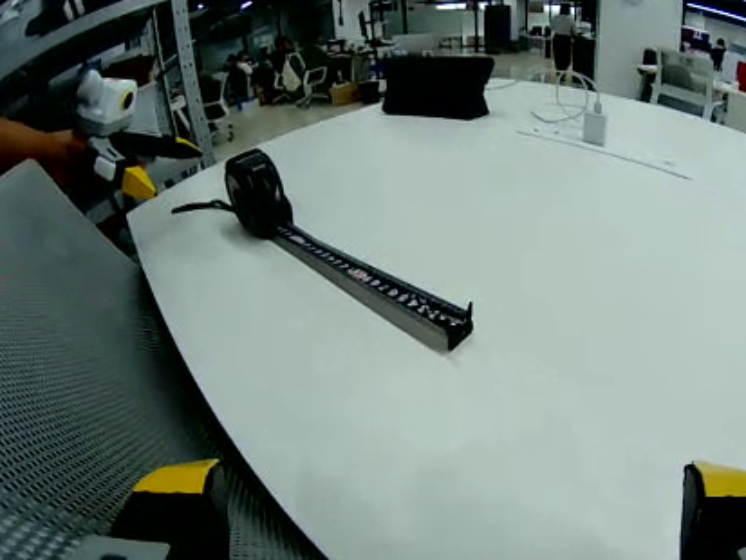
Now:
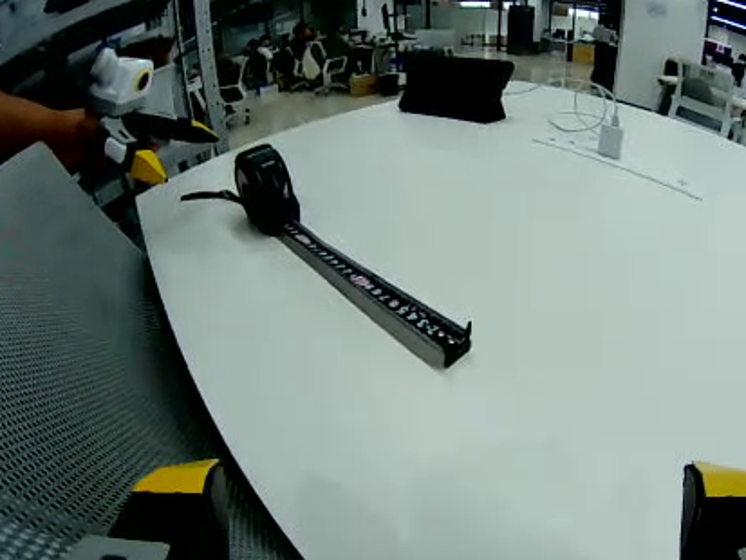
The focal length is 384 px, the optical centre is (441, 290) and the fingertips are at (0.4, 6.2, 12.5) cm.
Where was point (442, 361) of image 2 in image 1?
[446, 345]
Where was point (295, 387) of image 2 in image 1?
[298, 380]
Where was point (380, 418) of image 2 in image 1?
[386, 404]
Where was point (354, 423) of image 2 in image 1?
[361, 411]
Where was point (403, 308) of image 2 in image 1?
[403, 296]
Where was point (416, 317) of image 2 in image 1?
[416, 303]
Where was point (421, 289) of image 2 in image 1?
[419, 279]
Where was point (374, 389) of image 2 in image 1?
[379, 376]
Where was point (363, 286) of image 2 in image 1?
[362, 278]
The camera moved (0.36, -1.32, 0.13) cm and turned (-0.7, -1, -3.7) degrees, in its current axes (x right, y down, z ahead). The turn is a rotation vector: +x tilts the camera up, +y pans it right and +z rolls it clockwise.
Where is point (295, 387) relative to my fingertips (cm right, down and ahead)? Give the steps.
Match in image 1: (298, 380)
Lens distortion: small
With the camera's turn undone = (298, 380) rotated by (0.7, 1, 3.7) degrees = (301, 365)
Disparity in y = 365 − 387 = -22 px
Pixels from centre = 365 − 290 = 75 px
Depth = (focal length × move down − pixels from centre × move ahead) / disparity = (384 × (-1.32) − 75 × 0.13) / (-22) = (-506.88 − 9.75) / (-22) = -516.63 / (-22) = 23.5 cm
Right of the camera ≈ -9.7 cm
Down from the camera ≈ 6.4 cm
Offset = (right, down, depth) − fingertips = (-9.7, 6.4, 23.5) − (0.4, 6.2, 12.5) = (-10.1, 0.2, 11.0) cm
Between the fingers? no
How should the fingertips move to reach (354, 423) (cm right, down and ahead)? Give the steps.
Match in image 1: (361, 411)
Lens distortion: too large to triangulate
Depth by eye ≈ 21.0 cm
Right of the camera ≈ -5.0 cm
Down from the camera ≈ 7.7 cm
Offset = (right, down, depth) − fingertips = (-5.0, 7.7, 21.0) − (0.4, 6.2, 12.5) = (-5.4, 1.5, 8.5) cm
Between the fingers? no
